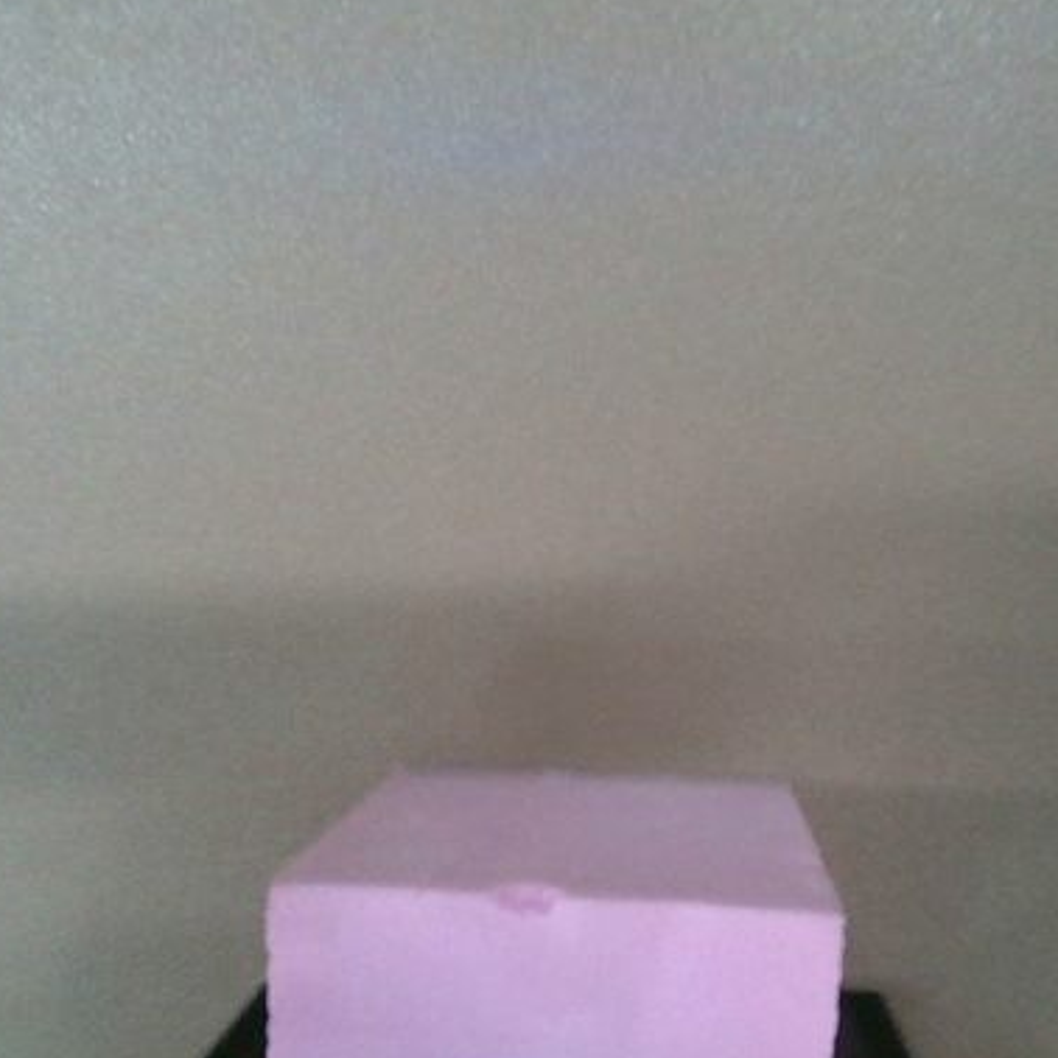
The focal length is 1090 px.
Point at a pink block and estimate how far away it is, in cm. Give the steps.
Location: (555, 989)
Edges: (270, 1042), (829, 1042)
Span in the image = 829 - 270 = 559 px
Actual span ~ 6.0 cm
Depth = focal length * actual span / span in the image = 1090 * 6.0 / 559 = 11.7 cm
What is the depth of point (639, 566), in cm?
16.3
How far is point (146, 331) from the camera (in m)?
0.155
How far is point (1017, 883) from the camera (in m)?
0.176
